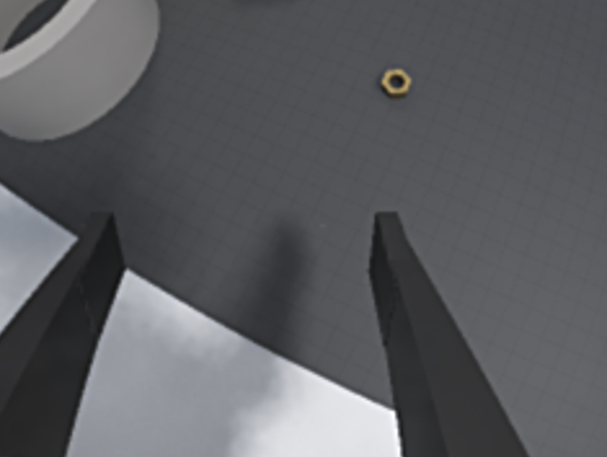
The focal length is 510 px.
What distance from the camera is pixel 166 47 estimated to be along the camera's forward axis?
0.199 metres

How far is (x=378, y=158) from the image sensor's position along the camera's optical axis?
7.01 inches

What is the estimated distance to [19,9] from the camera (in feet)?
0.684

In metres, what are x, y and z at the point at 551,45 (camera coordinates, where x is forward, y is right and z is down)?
(0.183, 0.103, -0.072)

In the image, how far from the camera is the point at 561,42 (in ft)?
0.599

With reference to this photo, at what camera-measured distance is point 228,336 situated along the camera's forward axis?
16.9 cm

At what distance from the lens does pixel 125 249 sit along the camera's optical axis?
17.8 cm

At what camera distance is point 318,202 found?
0.176 m

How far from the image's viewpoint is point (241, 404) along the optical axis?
0.534ft
